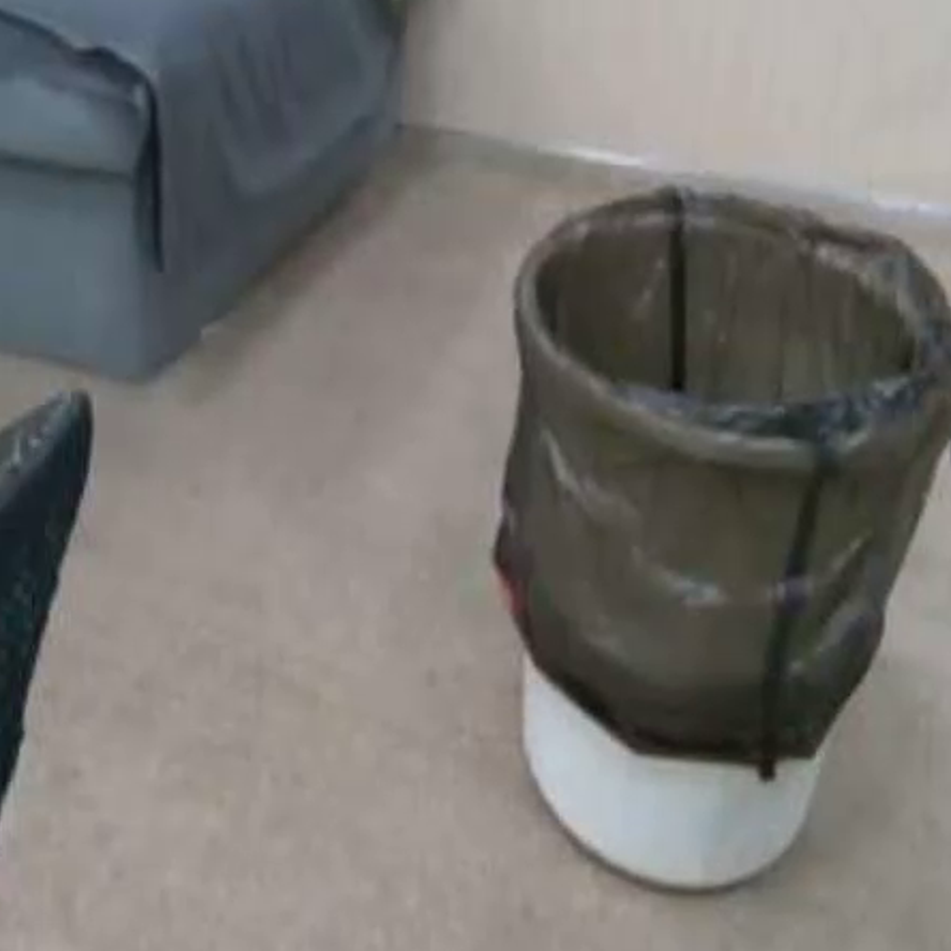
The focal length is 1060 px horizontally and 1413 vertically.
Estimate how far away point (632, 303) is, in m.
0.708
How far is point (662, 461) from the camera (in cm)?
51.0
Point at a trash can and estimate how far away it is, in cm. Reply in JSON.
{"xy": [725, 540], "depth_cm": 52.2}
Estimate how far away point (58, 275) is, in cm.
102.1
